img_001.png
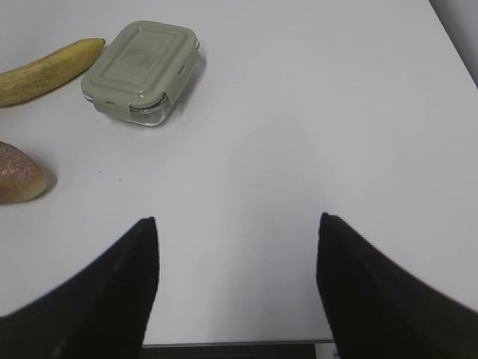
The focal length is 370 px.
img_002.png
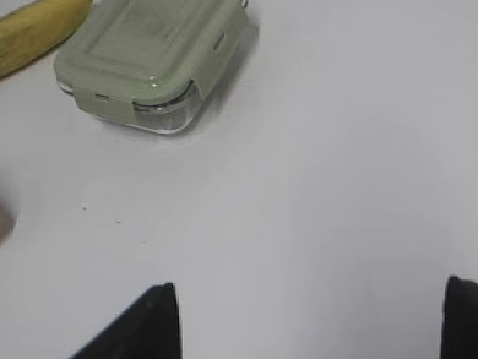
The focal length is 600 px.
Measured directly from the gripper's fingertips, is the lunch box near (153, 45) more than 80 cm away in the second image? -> No.
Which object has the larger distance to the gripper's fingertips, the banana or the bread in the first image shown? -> The banana.
